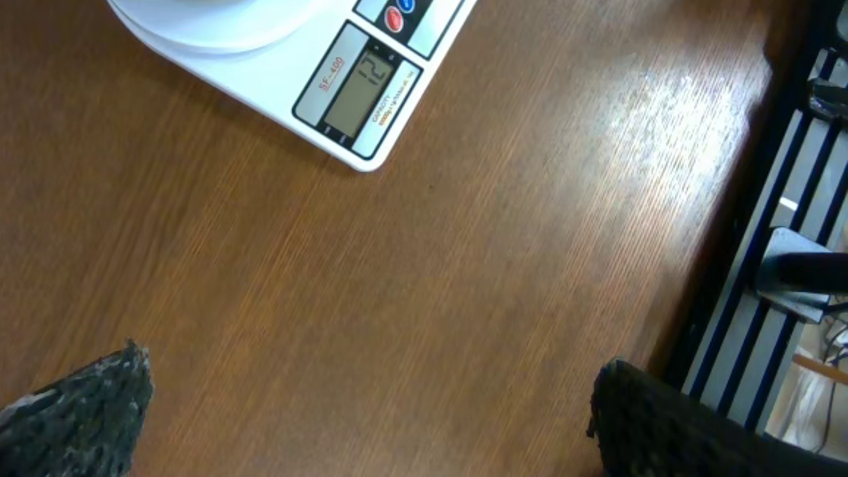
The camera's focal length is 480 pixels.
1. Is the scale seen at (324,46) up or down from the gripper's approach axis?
up
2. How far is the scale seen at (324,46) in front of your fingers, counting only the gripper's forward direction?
227mm
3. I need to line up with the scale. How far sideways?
32mm to the left
